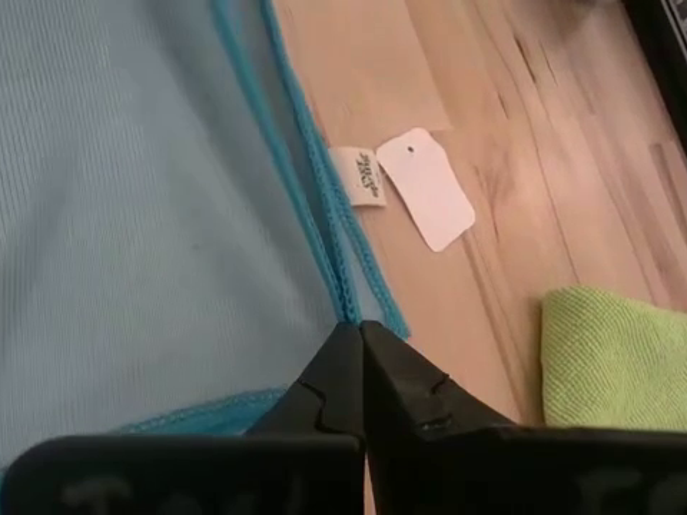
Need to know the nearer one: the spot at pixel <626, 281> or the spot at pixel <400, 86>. spot at pixel <400, 86>
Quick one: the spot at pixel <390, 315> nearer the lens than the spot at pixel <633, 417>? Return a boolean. True
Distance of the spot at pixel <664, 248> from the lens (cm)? 29.8
